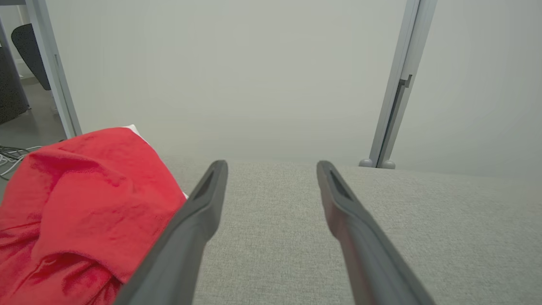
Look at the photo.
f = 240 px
(1) Camera-to-pixel <20, 49> range?
Solution: approximately 125.7 centimeters
(2) Which is closer to where the photo was taken from, pixel <540, 69> or pixel <398, 195>?
Solution: pixel <398, 195>
(3) Work out how far pixel <106, 79> is from the camera's viewpoint.
Solution: approximately 70.2 centimeters
(4) what depth is pixel <145, 178> at
Solution: approximately 26.9 centimeters
(5) Is the distance from the camera to pixel <326, 290> greater than the distance to pixel <460, 21>?
Solution: nope
(6) Distance between pixel <540, 69> and pixel <398, 195> please
Solution: approximately 61.9 centimeters
(7) How far off is pixel <326, 290> from pixel <145, 178>?
Solution: approximately 22.2 centimeters
(8) Could you work out the distance between pixel <20, 49> and pixel <460, 21>?
Solution: approximately 198.1 centimeters
